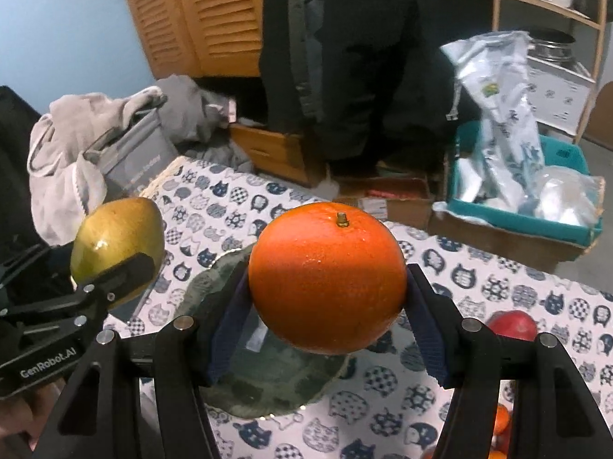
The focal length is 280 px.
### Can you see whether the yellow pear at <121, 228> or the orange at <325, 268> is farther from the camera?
yellow pear

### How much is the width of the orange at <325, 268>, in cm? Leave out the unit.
5.8

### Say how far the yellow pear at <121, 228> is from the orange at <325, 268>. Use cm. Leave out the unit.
13.1

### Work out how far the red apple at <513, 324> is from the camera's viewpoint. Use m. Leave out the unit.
0.246

